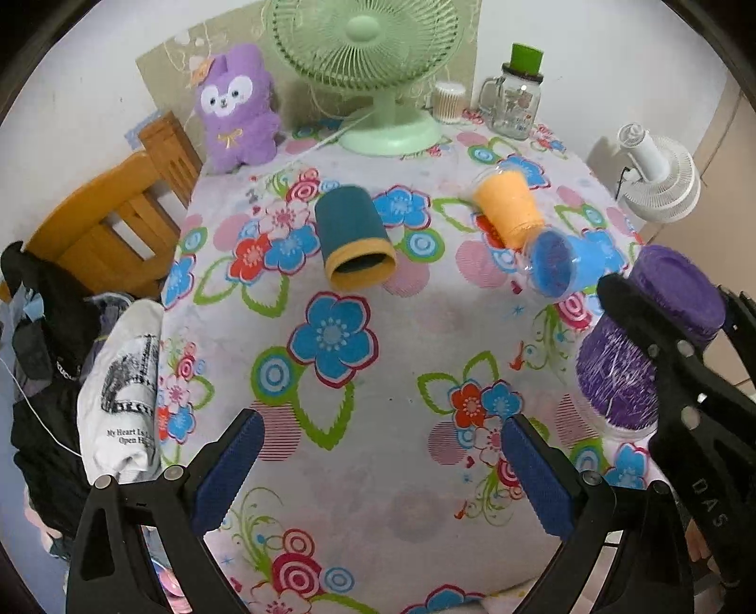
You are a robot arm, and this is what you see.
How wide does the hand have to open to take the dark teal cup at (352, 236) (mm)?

About 63 millimeters across.

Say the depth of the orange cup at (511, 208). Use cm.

26.0 centimeters or so.

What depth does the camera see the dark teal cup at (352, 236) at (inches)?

9.8 inches from the camera.

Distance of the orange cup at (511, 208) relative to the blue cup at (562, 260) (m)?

Somewhere around 0.075 meters.

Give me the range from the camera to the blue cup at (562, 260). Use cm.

Around 23.8 centimeters.

